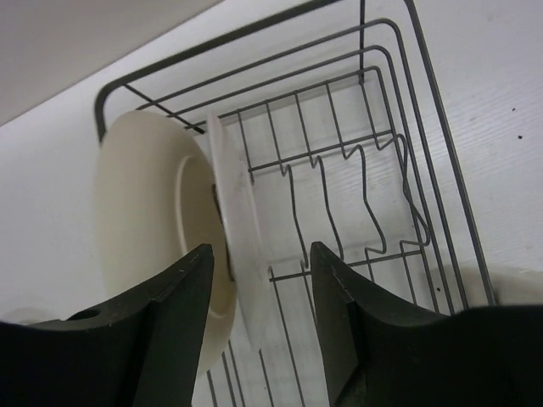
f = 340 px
what is distance of the point at <523, 108> to the camera Answer: Approx. 28.8 cm.
Camera distance of the point at <401, 151>? Answer: Approx. 31.4 cm.
Based on this photo, what's the distance between the point at <44, 14> and the point at <199, 23>? Answer: Approx. 14.6 cm.
Is it the point at <44, 14> or the point at <199, 23> that's farther from the camera? Answer: The point at <199, 23>.
The point at <195, 99> closer than the point at <507, 203>? Answer: Nope.
